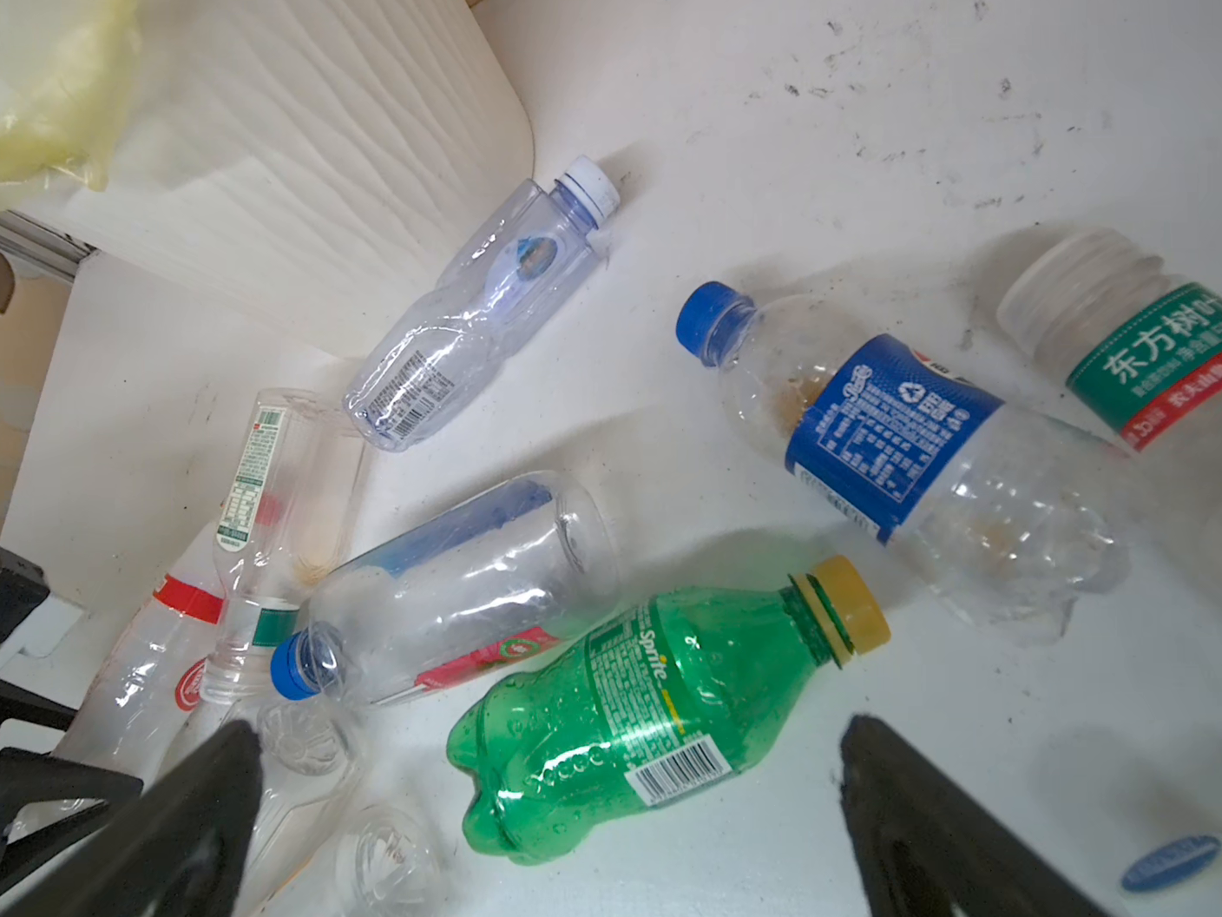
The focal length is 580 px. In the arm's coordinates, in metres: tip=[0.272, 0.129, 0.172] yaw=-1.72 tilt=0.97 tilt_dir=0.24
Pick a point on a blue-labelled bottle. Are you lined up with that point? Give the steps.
Blue-labelled bottle: pixel (888, 427)
Spot straight below the gripper: (718, 727)
Offset right in the image ≈ 0.063 m
Offset up in the image ≈ 0.081 m
Image right, in the arm's axes = (cos(yaw), sin(yaw)) = (cos(-1.72), sin(-1.72)) = (-0.149, -0.989)
Image up, in the arm's axes = (-sin(yaw), cos(yaw)) = (0.989, -0.149)
Move = offset right × image right + offset up × image up = 0.063 × (-0.149, -0.989) + 0.081 × (0.989, -0.149) = (0.071, -0.074) m
Target = tip + move = (0.272, 0.129) + (0.071, -0.074) = (0.343, 0.055) m
Distance to move = √(0.071² + (-0.074)²) = 0.103 m
Lined up (within 0.02 m)? 0.103 ≥ 0.02, so no
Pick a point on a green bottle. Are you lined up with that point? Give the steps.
Green bottle: pixel (654, 700)
Spot straight below the gripper: (718, 727)
Offset right in the image ≈ -0.019 m
Offset up in the image ≈ 0.007 m
Image right, in the arm's axes = (cos(yaw), sin(yaw)) = (cos(-1.72), sin(-1.72)) = (-0.149, -0.989)
Image up, in the arm's axes = (-sin(yaw), cos(yaw)) = (0.989, -0.149)
Move = offset right × image right + offset up × image up = -0.019 × (-0.149, -0.989) + 0.007 × (0.989, -0.149) = (0.010, 0.018) m
Target = tip + move = (0.272, 0.129) + (0.010, 0.018) = (0.282, 0.147) m
Distance to move = √(0.010² + 0.018²) = 0.021 m
Lined up (within 0.02 m)? 0.021 ≥ 0.02, so no
